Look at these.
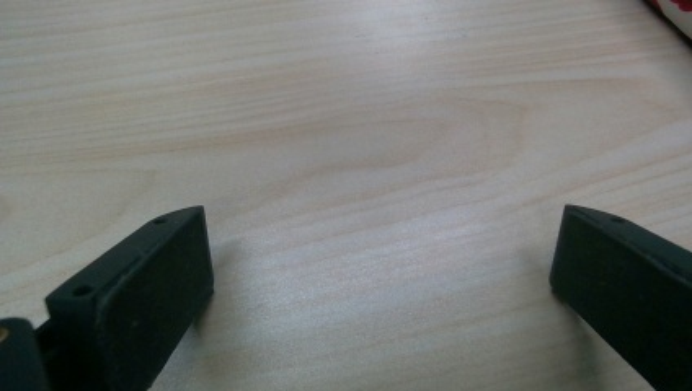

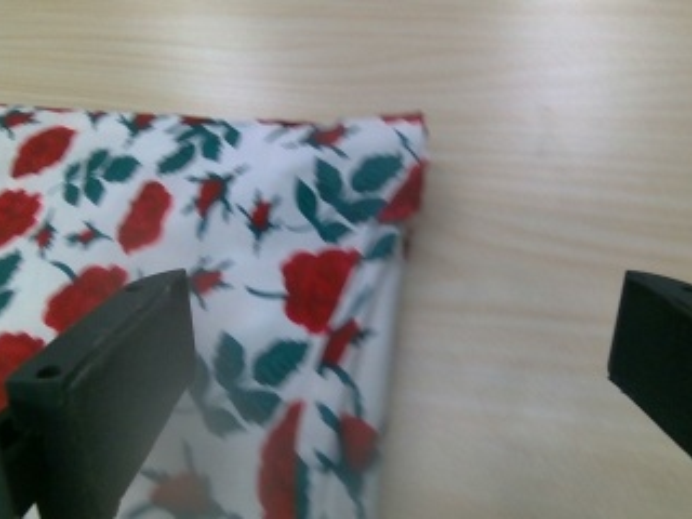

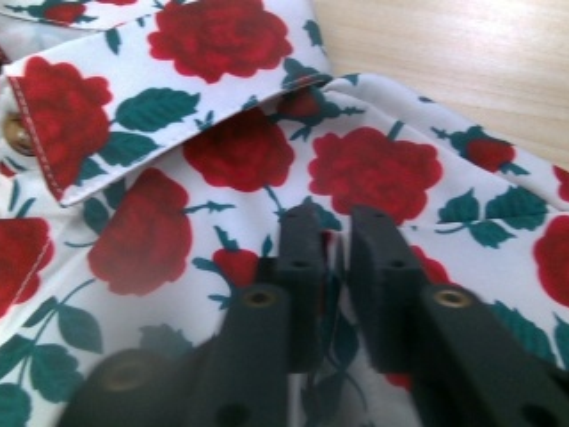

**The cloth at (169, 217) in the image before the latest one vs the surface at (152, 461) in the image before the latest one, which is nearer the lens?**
The surface at (152, 461) in the image before the latest one

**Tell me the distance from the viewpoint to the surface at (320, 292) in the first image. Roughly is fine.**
About 10 cm

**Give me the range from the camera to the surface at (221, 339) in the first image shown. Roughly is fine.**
About 9 cm

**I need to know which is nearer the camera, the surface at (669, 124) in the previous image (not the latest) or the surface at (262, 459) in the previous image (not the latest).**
The surface at (262, 459) in the previous image (not the latest)

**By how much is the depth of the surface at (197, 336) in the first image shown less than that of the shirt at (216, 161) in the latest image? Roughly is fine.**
3 cm

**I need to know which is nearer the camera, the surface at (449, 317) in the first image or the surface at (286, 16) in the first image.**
The surface at (449, 317) in the first image

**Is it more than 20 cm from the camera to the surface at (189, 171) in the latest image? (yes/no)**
No

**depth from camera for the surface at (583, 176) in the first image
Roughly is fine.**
About 11 cm

